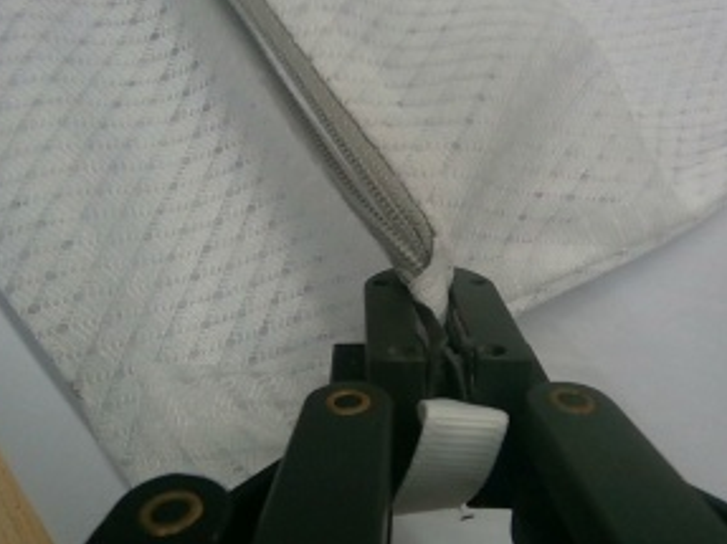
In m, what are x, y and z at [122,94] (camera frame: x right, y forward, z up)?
(-0.070, 0.163, 0.052)

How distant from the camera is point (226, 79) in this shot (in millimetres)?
164

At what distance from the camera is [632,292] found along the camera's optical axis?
0.148 metres

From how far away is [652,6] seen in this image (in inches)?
7.23

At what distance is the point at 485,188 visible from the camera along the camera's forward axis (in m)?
0.153

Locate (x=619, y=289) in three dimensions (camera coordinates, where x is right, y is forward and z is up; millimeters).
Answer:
(70, 148, -5)

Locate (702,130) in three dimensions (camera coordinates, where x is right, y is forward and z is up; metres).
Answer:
(0.105, 0.168, 0.044)

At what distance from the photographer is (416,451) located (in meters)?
0.074

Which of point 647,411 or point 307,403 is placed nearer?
point 307,403

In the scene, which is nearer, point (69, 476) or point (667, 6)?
point (69, 476)

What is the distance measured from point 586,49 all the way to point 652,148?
1.50 inches

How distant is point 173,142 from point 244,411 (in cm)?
8.2

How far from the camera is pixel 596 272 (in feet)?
0.487

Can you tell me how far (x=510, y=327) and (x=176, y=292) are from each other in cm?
9.3

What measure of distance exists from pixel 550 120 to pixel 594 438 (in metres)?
0.121

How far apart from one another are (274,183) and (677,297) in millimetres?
114

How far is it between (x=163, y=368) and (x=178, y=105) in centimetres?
7.8

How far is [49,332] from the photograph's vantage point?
138 mm

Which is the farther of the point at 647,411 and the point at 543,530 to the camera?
the point at 647,411

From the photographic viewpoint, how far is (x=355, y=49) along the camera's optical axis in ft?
0.548

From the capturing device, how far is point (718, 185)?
0.158m

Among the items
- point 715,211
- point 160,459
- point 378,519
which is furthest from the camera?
point 715,211

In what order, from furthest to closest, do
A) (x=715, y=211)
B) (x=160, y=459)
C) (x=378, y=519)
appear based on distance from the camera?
(x=715, y=211)
(x=160, y=459)
(x=378, y=519)
